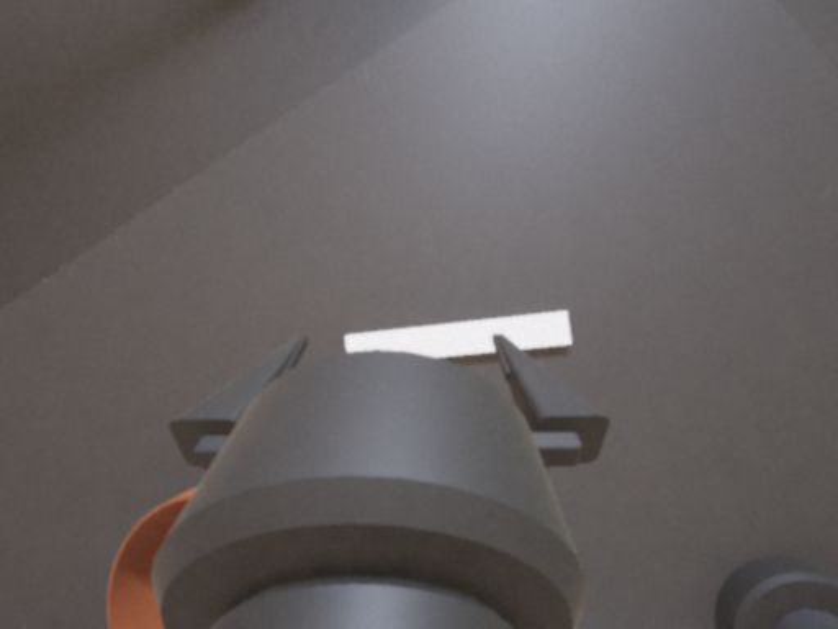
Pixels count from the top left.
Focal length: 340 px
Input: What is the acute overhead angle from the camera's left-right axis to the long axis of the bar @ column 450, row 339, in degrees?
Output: 6
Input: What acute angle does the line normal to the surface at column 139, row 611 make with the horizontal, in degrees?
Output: 2
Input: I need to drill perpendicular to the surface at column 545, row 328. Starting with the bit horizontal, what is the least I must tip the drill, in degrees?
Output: 90
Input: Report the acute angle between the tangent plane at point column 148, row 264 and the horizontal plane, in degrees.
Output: 0
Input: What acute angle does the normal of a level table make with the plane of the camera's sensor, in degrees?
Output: 80
